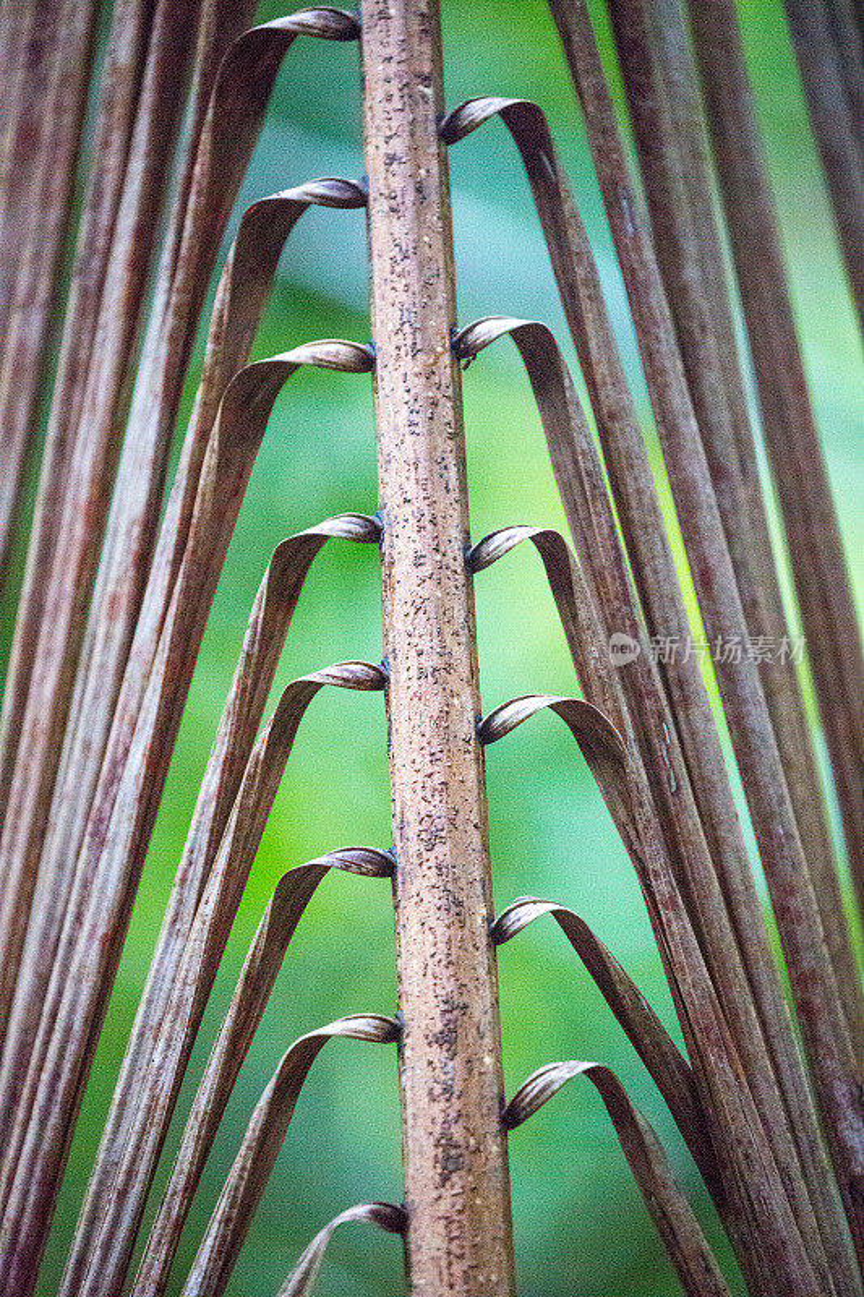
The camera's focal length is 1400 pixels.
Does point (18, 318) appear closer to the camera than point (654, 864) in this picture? No
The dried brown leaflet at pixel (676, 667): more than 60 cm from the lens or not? No
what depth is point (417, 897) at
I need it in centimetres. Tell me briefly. Estimated at 25.5 cm.
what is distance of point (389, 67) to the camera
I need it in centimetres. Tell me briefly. I'd say 28.2 cm.
